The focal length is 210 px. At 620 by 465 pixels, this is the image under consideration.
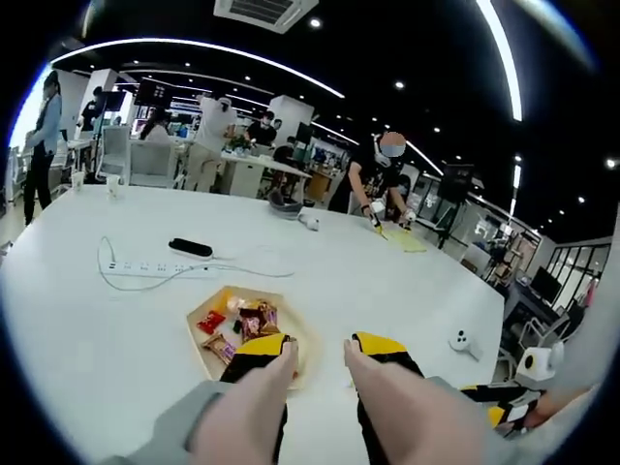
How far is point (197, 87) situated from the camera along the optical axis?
3777 millimetres

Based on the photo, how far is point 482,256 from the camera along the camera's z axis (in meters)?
3.671

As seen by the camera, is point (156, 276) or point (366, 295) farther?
point (366, 295)

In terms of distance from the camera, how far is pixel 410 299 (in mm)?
583

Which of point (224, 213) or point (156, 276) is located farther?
point (224, 213)

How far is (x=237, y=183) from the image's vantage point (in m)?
2.530

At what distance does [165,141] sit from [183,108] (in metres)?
5.146

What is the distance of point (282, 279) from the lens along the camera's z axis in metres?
0.478

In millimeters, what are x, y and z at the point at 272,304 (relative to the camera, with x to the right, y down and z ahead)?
(-83, 124, 365)

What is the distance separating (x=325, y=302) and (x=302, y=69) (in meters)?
4.241

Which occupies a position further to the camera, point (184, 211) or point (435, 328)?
point (184, 211)

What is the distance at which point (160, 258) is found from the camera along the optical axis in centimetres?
36.3

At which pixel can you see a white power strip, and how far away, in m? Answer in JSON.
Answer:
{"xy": [145, 271], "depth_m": 0.306}

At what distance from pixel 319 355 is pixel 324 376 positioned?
44 mm

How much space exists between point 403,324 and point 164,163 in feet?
5.813

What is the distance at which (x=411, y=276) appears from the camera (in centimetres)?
76.1

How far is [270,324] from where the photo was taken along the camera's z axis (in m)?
0.310

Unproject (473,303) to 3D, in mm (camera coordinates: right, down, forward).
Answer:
(718, 300, 707)
